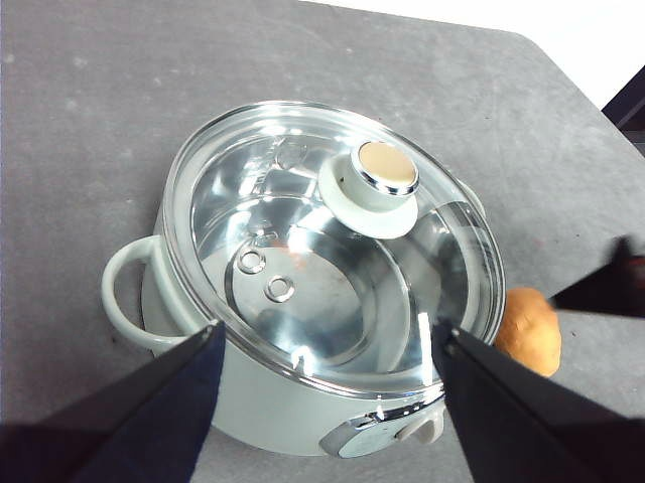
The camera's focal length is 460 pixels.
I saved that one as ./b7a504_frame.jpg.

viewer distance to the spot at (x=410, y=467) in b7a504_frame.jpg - 0.371 m
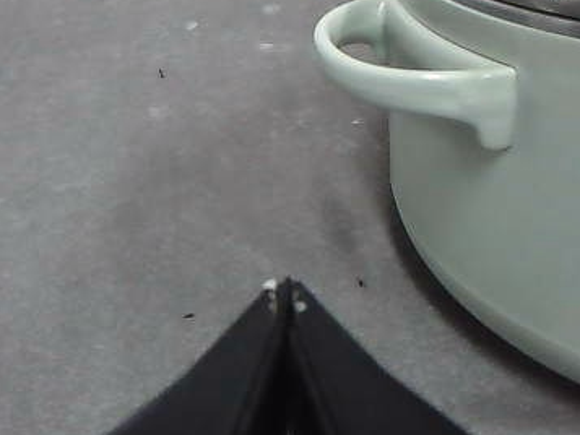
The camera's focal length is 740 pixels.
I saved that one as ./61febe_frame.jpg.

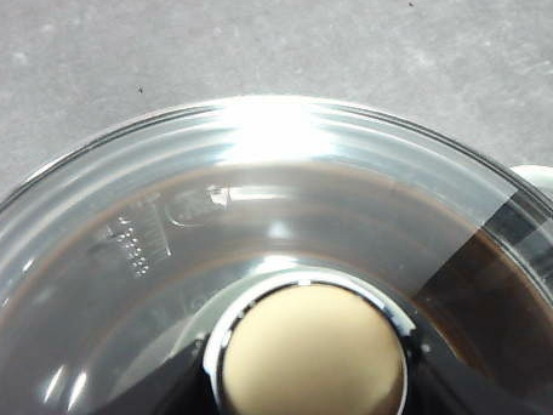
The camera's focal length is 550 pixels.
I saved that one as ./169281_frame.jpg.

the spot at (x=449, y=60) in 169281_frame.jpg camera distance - 0.422 m
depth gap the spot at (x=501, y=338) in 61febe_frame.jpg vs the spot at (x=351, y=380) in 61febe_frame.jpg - 0.184 m
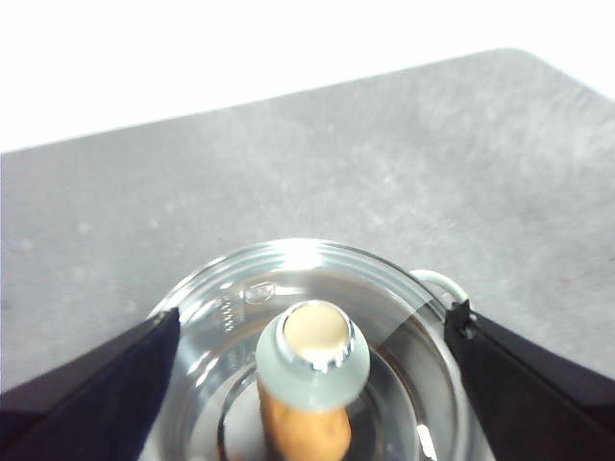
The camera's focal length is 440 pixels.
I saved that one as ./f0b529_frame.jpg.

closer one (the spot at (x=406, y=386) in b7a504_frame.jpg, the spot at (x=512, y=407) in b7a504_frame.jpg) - the spot at (x=512, y=407) in b7a504_frame.jpg
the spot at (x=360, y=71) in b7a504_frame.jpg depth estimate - 0.704 m
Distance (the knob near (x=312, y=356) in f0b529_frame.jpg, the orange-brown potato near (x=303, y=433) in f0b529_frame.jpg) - 0.090 m
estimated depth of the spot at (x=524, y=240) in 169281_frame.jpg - 0.200 m
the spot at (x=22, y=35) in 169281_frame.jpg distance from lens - 0.419 m
